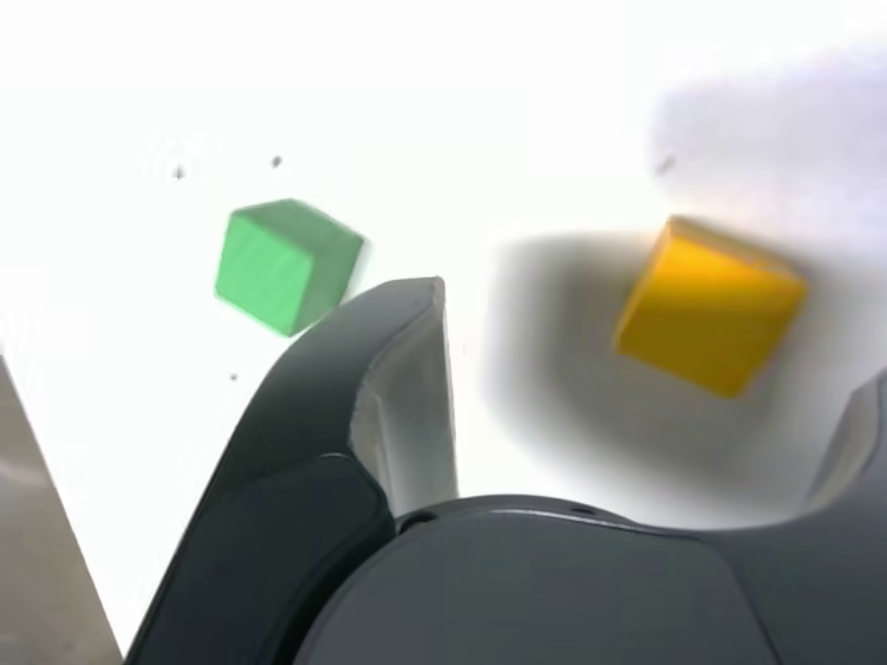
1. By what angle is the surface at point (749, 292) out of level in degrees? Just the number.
3
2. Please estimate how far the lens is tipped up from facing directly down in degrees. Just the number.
29
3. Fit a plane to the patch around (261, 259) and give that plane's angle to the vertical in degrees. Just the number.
89
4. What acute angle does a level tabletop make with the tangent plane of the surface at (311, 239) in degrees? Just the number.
89
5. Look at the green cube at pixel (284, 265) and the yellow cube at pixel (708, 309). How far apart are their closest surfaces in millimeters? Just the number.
109
